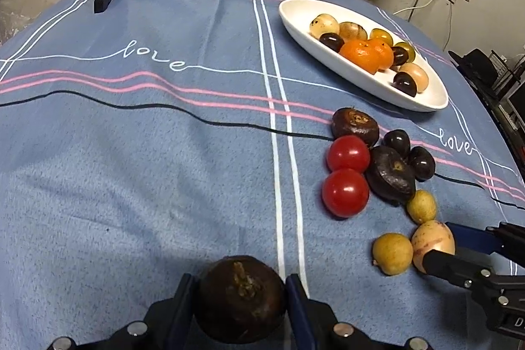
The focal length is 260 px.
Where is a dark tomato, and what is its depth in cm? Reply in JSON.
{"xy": [344, 190], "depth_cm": 14.9}
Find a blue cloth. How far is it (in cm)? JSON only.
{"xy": [75, 211], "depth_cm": 12.9}
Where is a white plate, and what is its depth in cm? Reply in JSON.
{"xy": [297, 12], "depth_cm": 27.6}
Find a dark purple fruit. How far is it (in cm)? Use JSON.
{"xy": [240, 301], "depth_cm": 10.3}
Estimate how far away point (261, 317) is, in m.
0.102
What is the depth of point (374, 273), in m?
0.152
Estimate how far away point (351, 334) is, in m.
0.070
